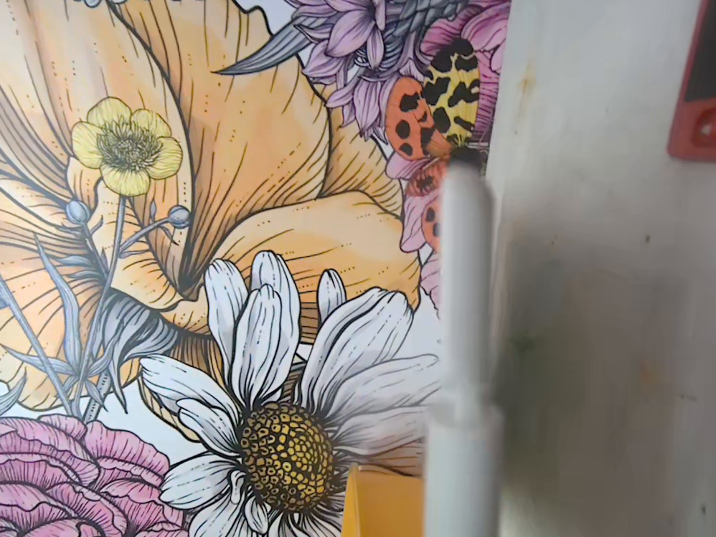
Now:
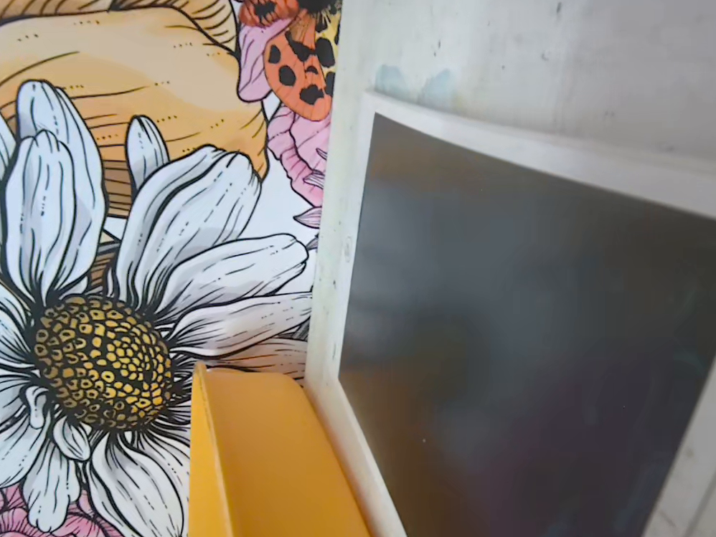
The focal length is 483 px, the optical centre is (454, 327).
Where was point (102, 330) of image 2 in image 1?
[286, 430]
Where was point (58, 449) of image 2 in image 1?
[246, 522]
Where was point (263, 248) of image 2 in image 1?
[411, 366]
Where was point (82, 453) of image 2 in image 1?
[262, 527]
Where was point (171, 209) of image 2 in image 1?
[344, 337]
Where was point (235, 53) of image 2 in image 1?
[400, 217]
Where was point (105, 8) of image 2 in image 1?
[314, 197]
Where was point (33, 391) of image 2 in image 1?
[236, 474]
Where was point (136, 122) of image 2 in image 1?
[326, 274]
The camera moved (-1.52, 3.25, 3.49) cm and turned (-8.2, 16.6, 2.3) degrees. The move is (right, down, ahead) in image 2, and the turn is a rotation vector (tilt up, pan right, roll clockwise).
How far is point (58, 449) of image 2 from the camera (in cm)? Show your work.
Same point in image 1: (246, 522)
Lens distortion: small, but non-square pixels can throw off triangulation
Estimated depth ≈ 34.3 cm
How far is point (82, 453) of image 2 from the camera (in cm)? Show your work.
Same point in image 1: (262, 527)
Lens distortion: small, but non-square pixels can throw off triangulation
Estimated depth ≈ 35.2 cm
